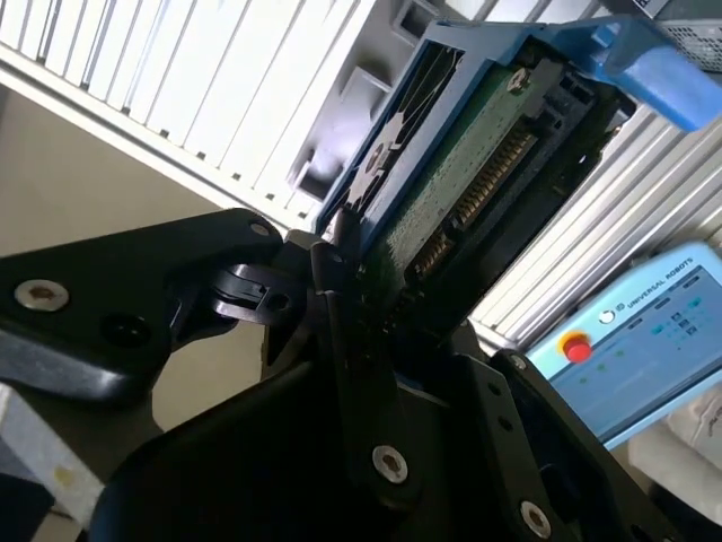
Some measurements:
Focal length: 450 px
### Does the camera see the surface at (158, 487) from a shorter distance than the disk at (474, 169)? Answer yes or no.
Yes.

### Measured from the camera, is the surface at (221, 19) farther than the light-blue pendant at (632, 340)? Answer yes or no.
No.

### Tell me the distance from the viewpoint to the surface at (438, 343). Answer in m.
0.114 m.

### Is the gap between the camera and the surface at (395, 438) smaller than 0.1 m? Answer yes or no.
Yes.

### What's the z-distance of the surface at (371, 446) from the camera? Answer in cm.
6.8 cm.

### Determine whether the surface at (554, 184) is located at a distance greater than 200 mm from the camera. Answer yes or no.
No.

